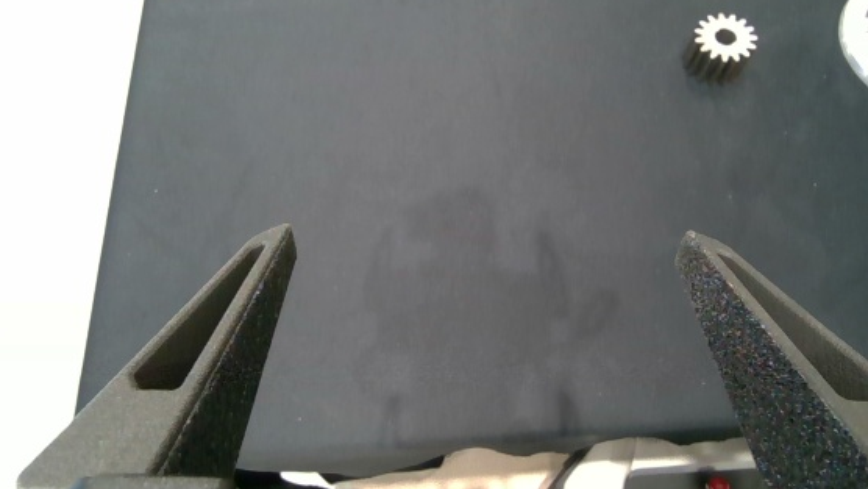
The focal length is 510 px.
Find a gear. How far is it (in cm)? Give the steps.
Location: (723, 41)
Opposite edges: (693, 34), (746, 61)
Size in the image = sqrt((746 - 693)^2 + (61 - 34)^2) = 59 px
Actual size: about 4.1 cm
Depth = focal length * actual size / size in the image = 510 * 4.1 / 59 = 35.4 cm
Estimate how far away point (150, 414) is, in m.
0.07
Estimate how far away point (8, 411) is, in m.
0.35
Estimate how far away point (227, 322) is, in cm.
8.9
